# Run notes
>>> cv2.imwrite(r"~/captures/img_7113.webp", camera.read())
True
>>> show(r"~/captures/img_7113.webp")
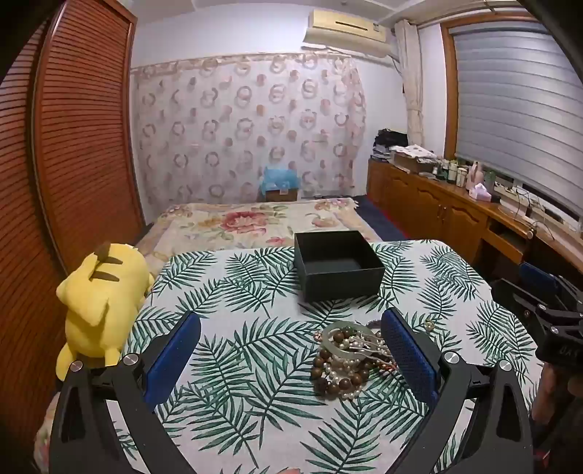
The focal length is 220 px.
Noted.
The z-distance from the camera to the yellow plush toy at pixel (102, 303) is 15.5 inches.
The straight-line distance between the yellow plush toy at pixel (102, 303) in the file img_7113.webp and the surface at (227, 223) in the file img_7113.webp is 35.9 inches.
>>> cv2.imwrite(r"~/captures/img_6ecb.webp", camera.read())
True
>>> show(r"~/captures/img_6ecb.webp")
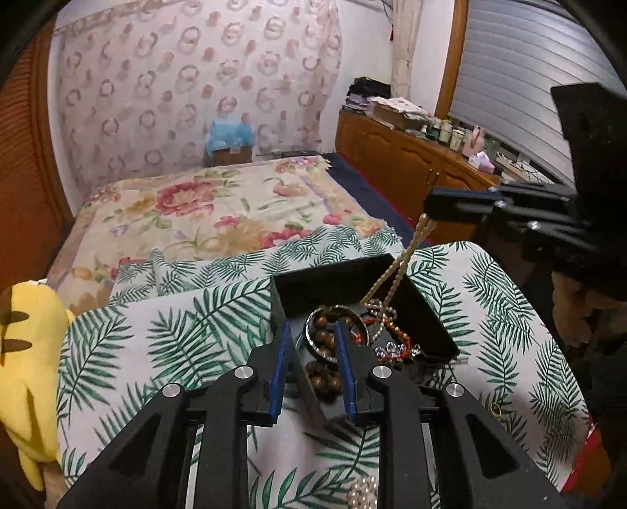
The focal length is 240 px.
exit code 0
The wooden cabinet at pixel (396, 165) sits 59.3 inches from the camera.
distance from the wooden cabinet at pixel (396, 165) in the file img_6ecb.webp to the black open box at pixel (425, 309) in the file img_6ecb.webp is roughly 62.1 inches
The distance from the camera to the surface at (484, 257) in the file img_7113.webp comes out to 42.6 inches.
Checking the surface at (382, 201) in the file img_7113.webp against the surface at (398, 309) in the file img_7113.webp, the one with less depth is the surface at (398, 309) in the file img_7113.webp.
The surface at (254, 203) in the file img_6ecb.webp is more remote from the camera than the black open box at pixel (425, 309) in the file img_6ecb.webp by 28.3 inches.
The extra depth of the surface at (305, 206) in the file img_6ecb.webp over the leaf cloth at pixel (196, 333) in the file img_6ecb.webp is 28.3 inches.
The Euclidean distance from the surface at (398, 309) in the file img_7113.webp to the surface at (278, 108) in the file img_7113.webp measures 82.3 inches.
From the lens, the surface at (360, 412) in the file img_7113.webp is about 7.3 inches away.
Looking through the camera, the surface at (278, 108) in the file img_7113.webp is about 71.9 inches away.
